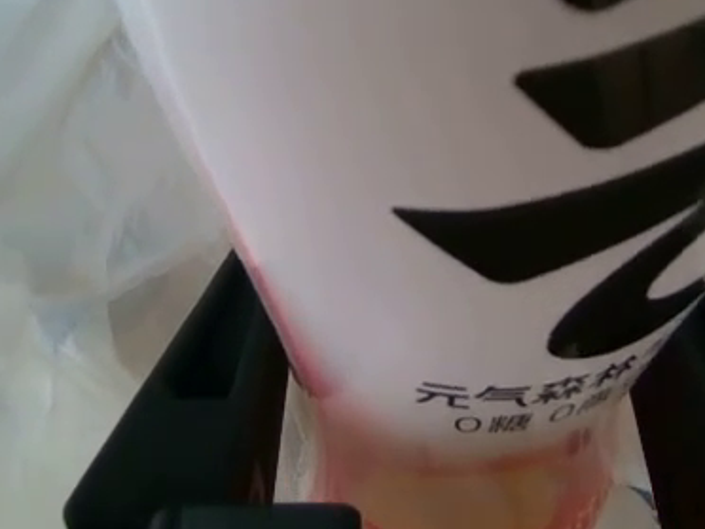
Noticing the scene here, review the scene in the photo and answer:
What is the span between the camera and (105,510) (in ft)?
0.228

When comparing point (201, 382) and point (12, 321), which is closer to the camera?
point (201, 382)

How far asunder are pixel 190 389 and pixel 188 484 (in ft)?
0.053

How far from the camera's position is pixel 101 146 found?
146 millimetres

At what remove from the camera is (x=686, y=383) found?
8.0 cm

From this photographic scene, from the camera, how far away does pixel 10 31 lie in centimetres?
12.0

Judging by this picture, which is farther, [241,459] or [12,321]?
[12,321]

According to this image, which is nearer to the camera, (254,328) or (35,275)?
(254,328)

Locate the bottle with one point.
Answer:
(561, 179)

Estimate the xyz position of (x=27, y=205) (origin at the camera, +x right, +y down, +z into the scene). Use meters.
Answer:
(-0.063, -0.012, 0.127)

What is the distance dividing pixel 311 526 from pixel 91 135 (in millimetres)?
110

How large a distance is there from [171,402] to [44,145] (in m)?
0.075

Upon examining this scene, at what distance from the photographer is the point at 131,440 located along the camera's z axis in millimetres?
77

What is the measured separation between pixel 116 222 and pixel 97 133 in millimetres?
25

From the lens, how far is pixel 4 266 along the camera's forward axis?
12.2 cm

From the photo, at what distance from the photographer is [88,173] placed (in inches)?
5.65

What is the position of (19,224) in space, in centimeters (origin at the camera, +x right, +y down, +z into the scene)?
(-6.4, -0.8, 12.6)

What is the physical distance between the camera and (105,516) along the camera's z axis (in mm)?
69
